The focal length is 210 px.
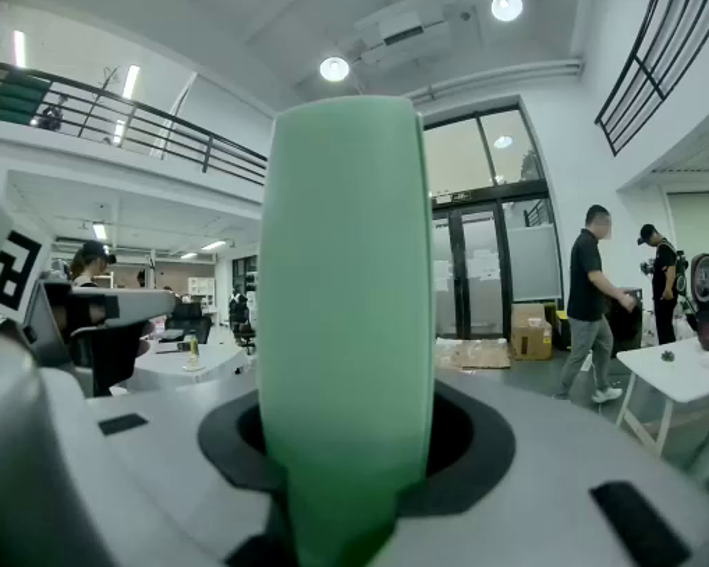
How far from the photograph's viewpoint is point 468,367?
2295 millimetres

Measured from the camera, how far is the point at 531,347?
81.75 inches

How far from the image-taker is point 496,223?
2.83 metres

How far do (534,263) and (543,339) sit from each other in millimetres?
1240

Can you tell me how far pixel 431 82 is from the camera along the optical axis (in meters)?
2.74

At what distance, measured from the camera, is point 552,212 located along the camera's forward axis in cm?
235.5

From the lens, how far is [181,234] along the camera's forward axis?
11.777ft

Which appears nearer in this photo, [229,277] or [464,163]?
[464,163]

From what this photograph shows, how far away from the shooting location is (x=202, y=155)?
91.94 inches

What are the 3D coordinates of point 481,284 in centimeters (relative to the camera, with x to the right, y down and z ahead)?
(201.7, 5.4, 303.7)

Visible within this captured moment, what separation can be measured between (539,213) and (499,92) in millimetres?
2207

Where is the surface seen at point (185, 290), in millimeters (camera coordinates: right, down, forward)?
(-5717, 350, 6140)

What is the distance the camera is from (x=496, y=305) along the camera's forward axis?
115.15 inches

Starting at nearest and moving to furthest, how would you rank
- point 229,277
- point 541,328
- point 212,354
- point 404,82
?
point 212,354
point 541,328
point 404,82
point 229,277

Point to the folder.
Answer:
(341, 326)

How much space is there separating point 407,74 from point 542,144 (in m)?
2.84

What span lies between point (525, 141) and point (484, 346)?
347.3 cm

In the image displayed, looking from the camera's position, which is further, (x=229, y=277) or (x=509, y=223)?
(x=229, y=277)
